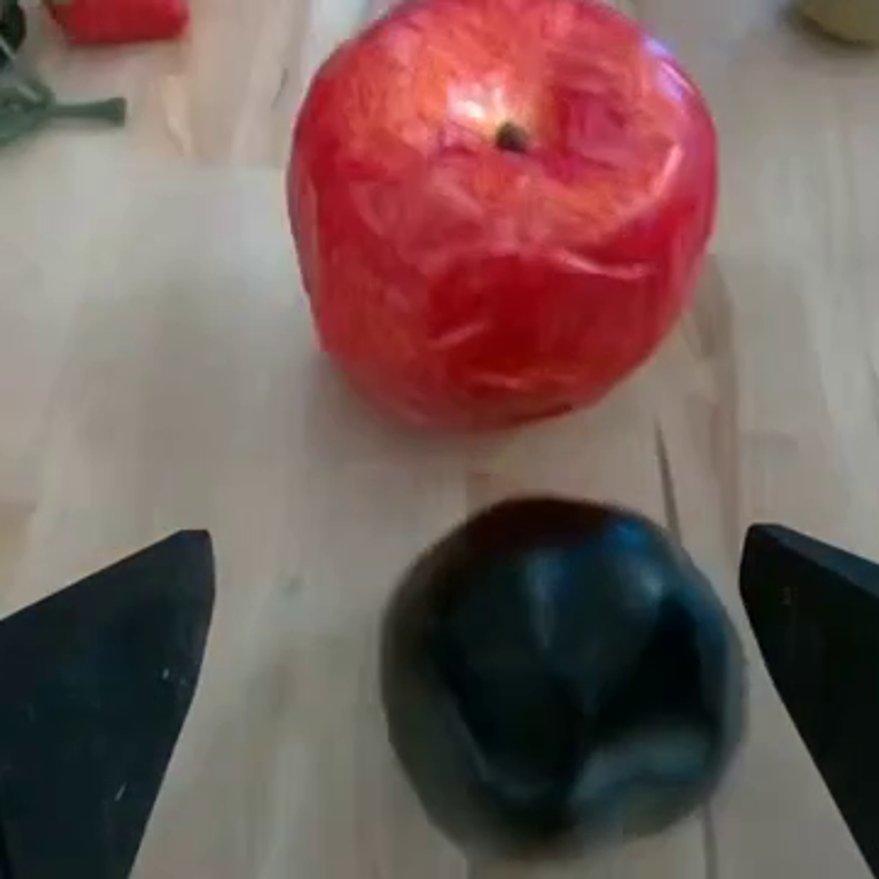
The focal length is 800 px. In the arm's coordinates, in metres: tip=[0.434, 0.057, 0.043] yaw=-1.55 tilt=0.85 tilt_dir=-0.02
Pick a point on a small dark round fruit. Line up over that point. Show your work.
Small dark round fruit: at (560, 658)
Spot straight below the gripper: (493, 584)
Gap right in the image ≈ 0.009 m
Gap up in the image ≈ -0.010 m
Image right, in the arm's axes = (cos(yaw), sin(yaw)) = (cos(-1.55), sin(-1.55)) = (0.021, -1.000)
Image up, in the arm's axes = (-sin(yaw), cos(yaw)) = (1.000, 0.021)
Move = gap right · image right + gap up · image up = 0.009 · (0.021, -1.000) + (-0.010) · (1.000, 0.021) = (-0.010, -0.009) m
Target = tip + move = (0.434, 0.057) + (-0.010, -0.009) = (0.424, 0.048) m
Distance to move = √((-0.010)² + (-0.009)²) = 0.013 m
Lined up to begin with (within 0.02 m)? 0.013 < 0.02, so yes
